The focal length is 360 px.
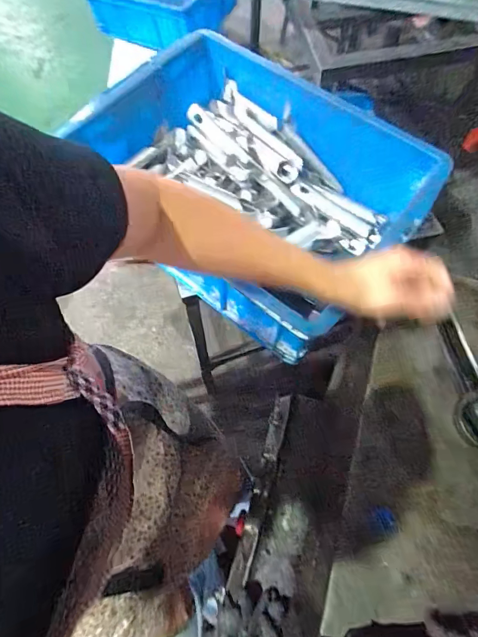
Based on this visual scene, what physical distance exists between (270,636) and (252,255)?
50.1 centimetres

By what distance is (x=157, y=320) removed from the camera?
4.250 ft

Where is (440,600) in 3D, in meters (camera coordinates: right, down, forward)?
(0.204, 0.286, 0.365)

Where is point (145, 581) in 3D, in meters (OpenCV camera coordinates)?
(-0.124, 0.348, 0.477)

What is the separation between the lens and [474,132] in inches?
56.65

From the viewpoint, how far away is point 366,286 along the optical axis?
34.0 centimetres

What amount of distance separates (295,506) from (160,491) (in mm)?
228

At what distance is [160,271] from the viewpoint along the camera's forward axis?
1.32 meters

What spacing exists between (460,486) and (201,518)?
39.3 centimetres

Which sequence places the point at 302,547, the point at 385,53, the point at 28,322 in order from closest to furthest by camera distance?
the point at 28,322 < the point at 302,547 < the point at 385,53

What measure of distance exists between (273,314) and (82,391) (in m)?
0.28

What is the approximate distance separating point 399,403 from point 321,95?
0.47 m

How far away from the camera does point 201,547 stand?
1.915 ft

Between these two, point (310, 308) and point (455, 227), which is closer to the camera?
point (310, 308)

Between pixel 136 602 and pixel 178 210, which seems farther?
pixel 136 602

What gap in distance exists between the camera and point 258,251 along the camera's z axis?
331 millimetres

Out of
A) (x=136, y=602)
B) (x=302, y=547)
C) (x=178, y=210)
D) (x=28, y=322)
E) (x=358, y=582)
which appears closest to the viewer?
(x=28, y=322)

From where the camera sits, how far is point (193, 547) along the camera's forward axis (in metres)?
0.57

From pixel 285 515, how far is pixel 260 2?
1773mm

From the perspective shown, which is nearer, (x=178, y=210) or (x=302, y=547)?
(x=178, y=210)

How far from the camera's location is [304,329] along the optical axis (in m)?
0.44

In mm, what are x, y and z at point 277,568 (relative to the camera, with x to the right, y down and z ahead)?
(58, 370, 533)

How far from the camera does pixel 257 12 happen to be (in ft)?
4.79
